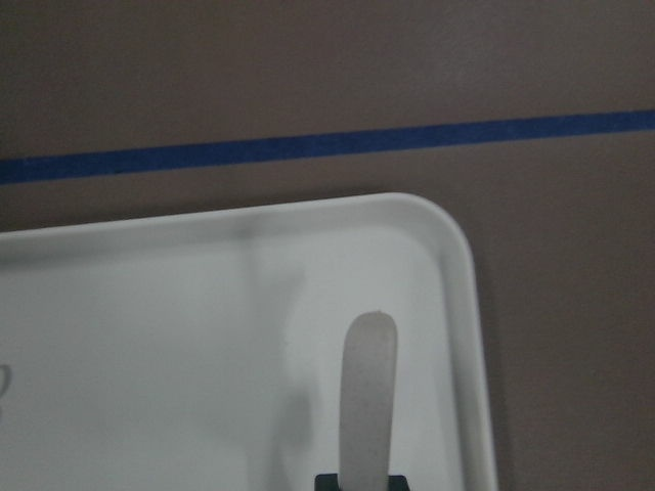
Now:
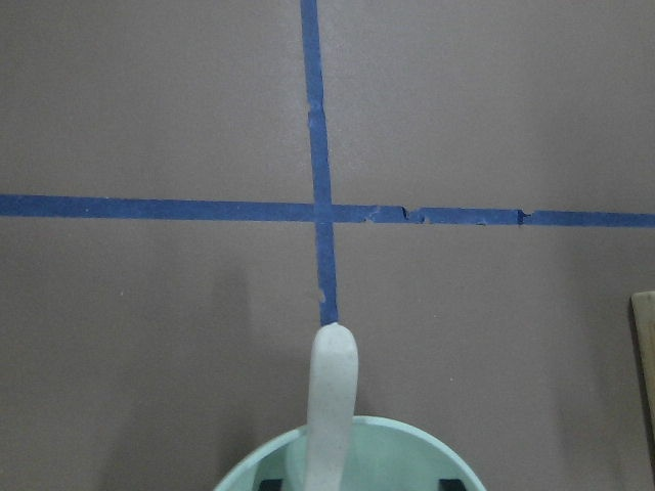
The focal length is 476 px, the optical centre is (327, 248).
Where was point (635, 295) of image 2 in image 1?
out of view
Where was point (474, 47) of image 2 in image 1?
out of view
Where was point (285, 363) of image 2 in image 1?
out of view
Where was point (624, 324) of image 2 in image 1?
out of view
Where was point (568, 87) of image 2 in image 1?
out of view
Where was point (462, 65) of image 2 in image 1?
out of view
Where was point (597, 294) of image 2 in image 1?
out of view
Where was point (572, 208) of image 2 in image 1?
out of view
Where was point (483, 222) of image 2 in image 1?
out of view
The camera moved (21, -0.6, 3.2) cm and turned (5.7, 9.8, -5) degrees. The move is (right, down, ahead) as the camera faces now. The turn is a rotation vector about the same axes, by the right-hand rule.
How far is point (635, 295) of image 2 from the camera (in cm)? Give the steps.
Same point in image 1: out of view, so can't triangulate
Depth ≈ 30.3 cm
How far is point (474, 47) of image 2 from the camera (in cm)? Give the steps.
Same point in image 1: out of view, so can't triangulate
Depth ≈ 30.2 cm
